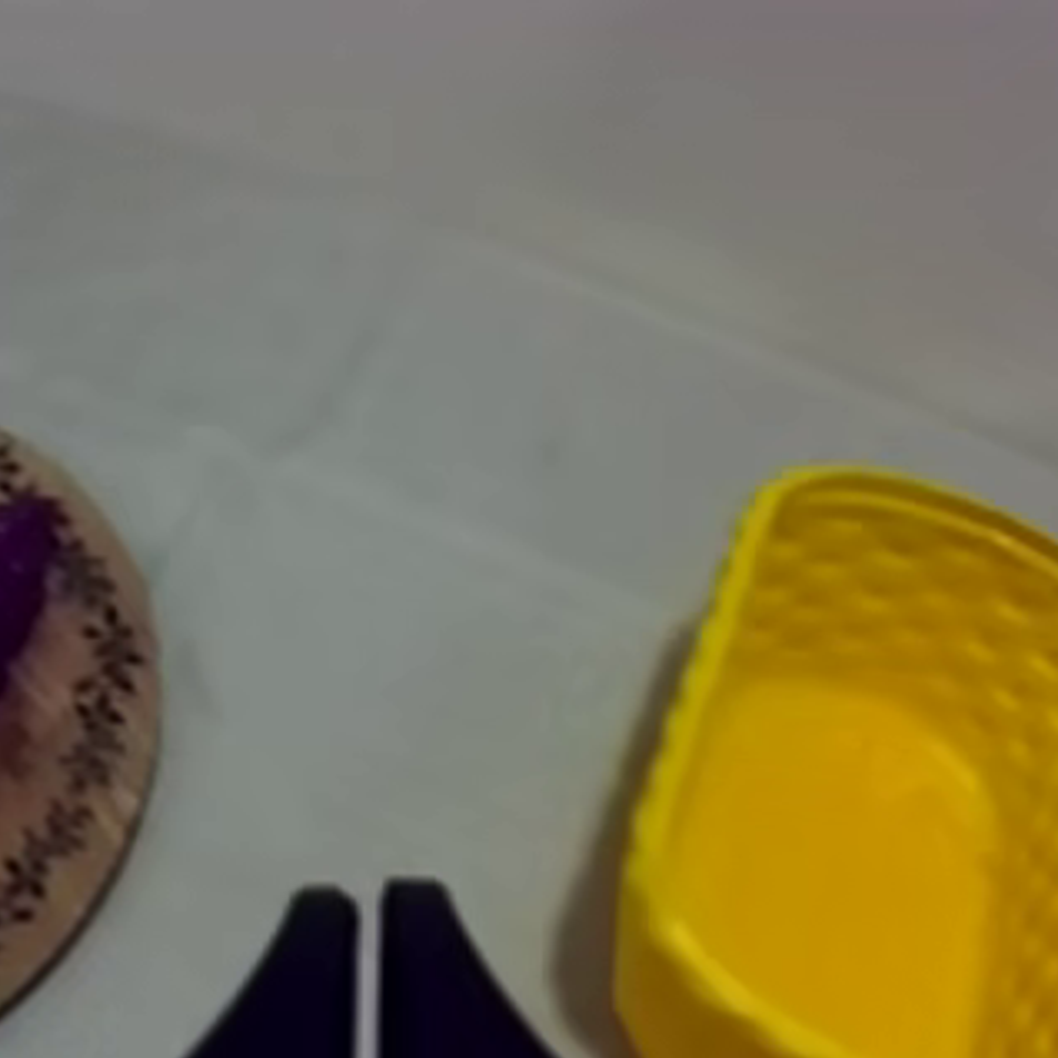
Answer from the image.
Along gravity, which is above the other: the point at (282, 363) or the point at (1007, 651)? the point at (1007, 651)
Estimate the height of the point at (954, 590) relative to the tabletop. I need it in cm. around 6.5 cm
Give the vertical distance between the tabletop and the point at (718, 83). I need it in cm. around 11.1 cm
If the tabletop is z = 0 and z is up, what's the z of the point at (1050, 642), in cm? around 6.6 cm
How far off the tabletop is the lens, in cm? around 38.8 cm
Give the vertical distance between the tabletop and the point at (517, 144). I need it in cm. around 4.6 cm
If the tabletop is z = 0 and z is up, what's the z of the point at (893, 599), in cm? around 5.2 cm
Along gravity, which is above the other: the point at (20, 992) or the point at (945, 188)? the point at (945, 188)
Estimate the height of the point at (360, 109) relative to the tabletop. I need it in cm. around 4.0 cm
